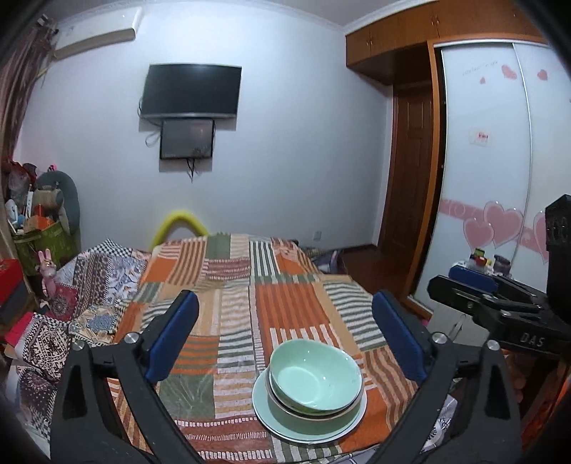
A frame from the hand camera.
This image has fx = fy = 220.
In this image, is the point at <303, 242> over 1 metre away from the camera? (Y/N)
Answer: Y
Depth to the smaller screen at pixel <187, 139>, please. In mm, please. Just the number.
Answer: 1400
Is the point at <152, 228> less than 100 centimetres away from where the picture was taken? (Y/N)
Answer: N
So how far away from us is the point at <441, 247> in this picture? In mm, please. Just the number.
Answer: 1183
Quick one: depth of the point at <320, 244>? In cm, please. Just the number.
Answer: 224.3
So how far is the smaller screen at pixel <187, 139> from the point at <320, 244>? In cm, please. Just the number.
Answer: 158.9
